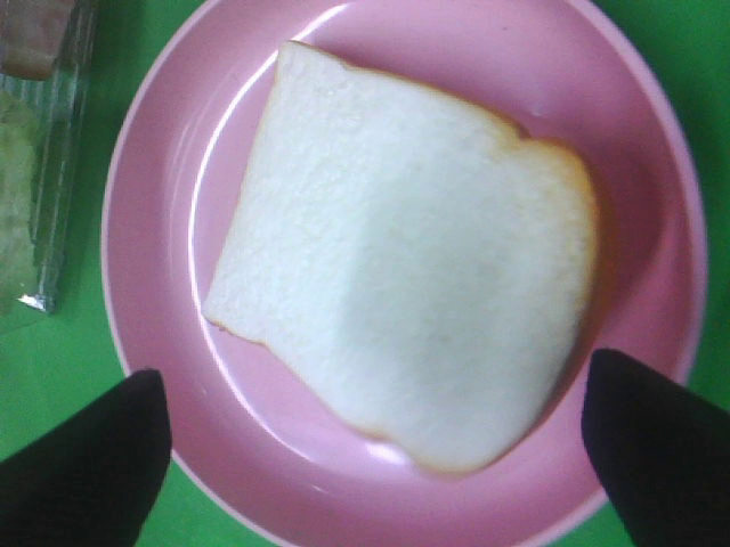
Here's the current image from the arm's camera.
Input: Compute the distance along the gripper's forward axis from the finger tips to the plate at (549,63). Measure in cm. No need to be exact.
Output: Approx. 8 cm.
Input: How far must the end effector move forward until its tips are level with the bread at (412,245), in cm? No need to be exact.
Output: Approx. 7 cm.
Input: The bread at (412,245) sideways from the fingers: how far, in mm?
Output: Right: 16 mm.
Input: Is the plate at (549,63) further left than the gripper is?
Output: No.
